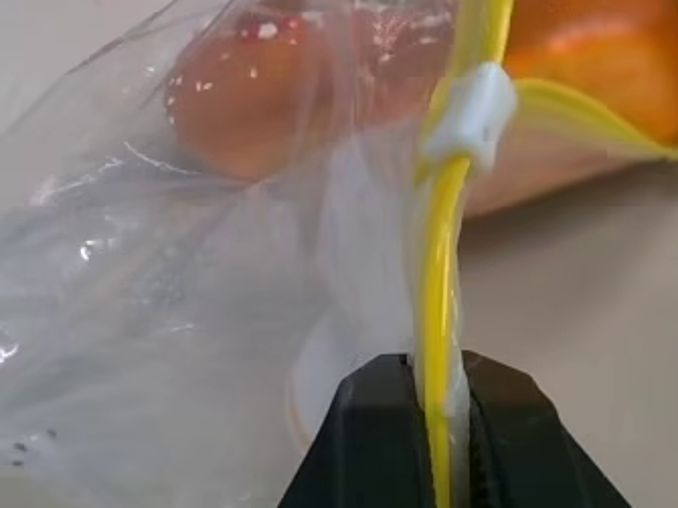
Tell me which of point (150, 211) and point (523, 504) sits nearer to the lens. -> Of the two, point (150, 211) and point (523, 504), the one nearest the camera is point (523, 504).
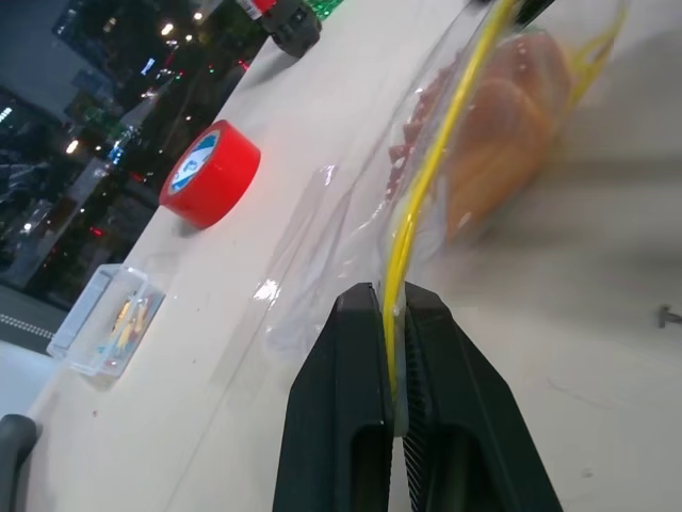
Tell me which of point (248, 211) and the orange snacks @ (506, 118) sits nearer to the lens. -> Of the two, point (248, 211) and the orange snacks @ (506, 118), the one nearest the camera is the orange snacks @ (506, 118).
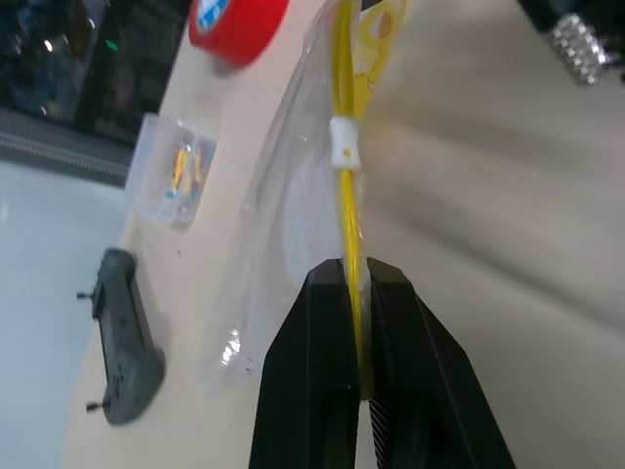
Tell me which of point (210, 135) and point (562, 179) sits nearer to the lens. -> Of the two, point (210, 135) and point (562, 179), the one nearest the camera is point (562, 179).
